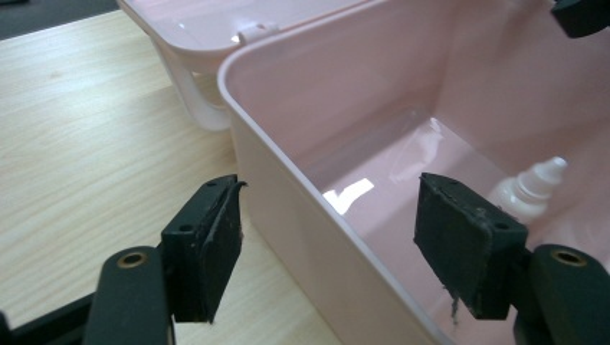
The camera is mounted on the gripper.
point [474, 200] vs point [76, 66] nearer: point [474, 200]
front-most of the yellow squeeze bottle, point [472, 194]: no yellow squeeze bottle in this image
range the little white dropper bottle @ [531, 189] to point [81, 104]: 15 inches
point [363, 279] camera depth: 4 inches
